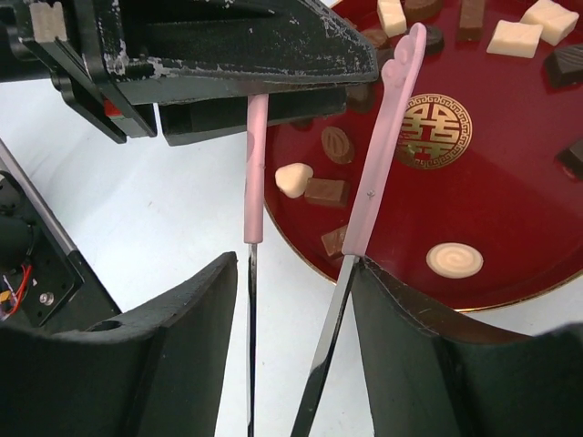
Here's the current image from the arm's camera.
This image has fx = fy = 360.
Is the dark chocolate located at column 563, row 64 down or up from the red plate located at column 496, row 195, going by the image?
up
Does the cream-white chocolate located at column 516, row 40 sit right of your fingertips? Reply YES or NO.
YES.
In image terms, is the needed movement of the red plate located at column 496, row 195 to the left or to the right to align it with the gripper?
left
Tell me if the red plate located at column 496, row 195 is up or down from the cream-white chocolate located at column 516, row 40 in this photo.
down
